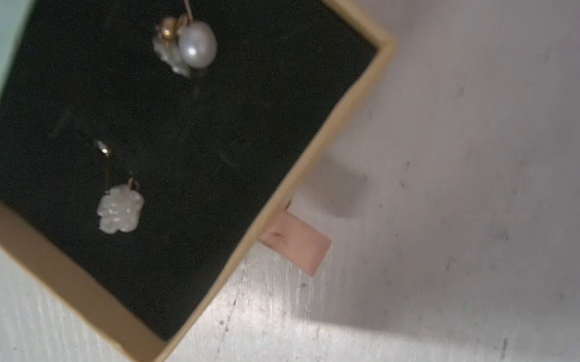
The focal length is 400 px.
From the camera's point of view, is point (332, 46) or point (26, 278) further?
point (26, 278)

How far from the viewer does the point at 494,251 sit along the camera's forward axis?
0.112 meters

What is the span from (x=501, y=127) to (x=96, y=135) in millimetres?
104

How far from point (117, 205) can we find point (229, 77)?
47 millimetres

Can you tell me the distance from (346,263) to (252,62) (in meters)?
0.057

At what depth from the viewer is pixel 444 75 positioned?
0.105 metres

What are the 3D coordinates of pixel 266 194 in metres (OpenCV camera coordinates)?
(-0.007, 0.004, 0.109)

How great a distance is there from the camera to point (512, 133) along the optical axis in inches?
4.20

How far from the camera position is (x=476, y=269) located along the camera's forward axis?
114 mm

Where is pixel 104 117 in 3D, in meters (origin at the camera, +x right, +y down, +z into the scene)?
(-0.052, -0.017, 0.107)

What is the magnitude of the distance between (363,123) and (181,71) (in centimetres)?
4.8

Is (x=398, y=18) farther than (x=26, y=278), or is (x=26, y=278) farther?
(x=26, y=278)

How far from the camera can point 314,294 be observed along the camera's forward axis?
0.118m

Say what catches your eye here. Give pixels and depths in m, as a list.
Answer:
- drawer [256, 101]: 0.104 m
- pearl earring [196, 42]: 0.094 m
- flower earring [120, 207]: 0.110 m

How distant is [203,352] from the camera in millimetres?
126

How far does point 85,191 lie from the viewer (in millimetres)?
113

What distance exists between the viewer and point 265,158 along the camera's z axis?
107mm
